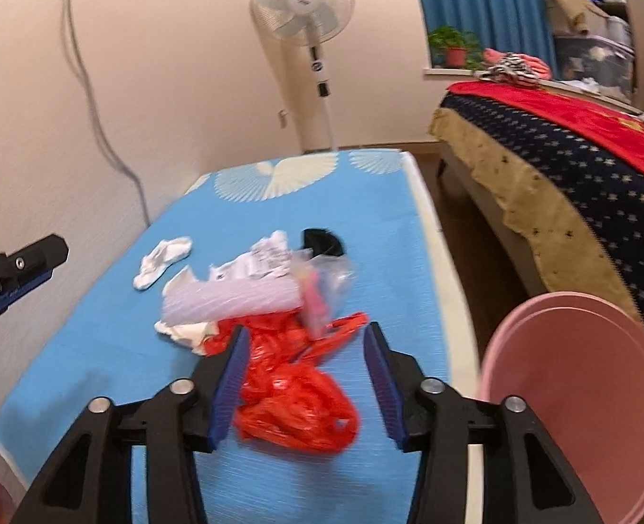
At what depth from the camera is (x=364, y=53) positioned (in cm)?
124.0

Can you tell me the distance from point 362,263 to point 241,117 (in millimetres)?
809

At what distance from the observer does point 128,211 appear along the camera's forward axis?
425 mm

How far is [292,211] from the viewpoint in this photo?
0.43 m

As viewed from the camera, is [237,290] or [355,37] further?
[355,37]

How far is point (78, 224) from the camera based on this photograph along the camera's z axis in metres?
0.32

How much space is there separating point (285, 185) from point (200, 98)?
0.39 m

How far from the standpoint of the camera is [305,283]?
22.1 centimetres

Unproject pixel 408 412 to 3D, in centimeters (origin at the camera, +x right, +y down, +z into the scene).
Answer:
(2.4, 4.0, 6.8)

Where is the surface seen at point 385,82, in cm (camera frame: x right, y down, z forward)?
(35.3, -95.6, 133.2)

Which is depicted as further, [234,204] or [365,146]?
[365,146]

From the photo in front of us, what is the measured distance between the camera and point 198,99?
616mm

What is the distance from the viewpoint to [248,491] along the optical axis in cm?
13.4

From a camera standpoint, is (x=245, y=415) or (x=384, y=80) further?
(x=384, y=80)

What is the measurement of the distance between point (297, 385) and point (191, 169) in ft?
2.00

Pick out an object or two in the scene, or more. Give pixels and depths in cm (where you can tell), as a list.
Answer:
- pale lilac ridged sheet [230, 303]: 17.6 cm
- blue patterned mattress [83, 358]: 23.3 cm
- round pink plastic bin [586, 420]
- crumpled red plastic bag [294, 389]: 16.5 cm

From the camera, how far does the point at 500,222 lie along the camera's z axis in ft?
1.93

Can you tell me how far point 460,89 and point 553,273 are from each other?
751 millimetres
